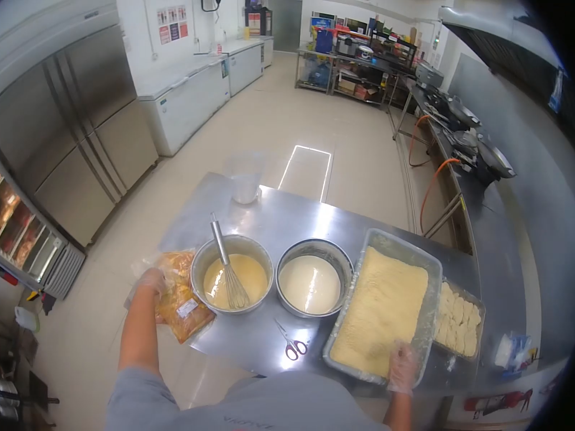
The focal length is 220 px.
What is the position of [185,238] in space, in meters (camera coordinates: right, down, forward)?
(-0.385, 0.086, 0.773)

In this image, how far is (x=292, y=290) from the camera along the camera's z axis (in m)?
0.693

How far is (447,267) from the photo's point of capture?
86.9 cm

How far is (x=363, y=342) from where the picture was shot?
0.582 m

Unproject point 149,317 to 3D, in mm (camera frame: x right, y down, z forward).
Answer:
(-288, 221, 368)

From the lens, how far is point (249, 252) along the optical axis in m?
0.660

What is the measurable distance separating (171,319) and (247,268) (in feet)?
0.995

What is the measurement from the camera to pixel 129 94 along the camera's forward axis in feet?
4.360

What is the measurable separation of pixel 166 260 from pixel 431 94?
148.51 inches

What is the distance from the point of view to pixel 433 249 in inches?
34.27

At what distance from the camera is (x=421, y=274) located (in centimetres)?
70.6

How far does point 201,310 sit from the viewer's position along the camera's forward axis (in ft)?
1.955

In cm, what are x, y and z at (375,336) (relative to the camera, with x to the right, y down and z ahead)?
(29.6, 38.2, 59.4)

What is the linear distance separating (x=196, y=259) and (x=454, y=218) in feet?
9.256

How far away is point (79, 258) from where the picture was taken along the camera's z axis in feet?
4.522

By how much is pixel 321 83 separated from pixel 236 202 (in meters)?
4.002
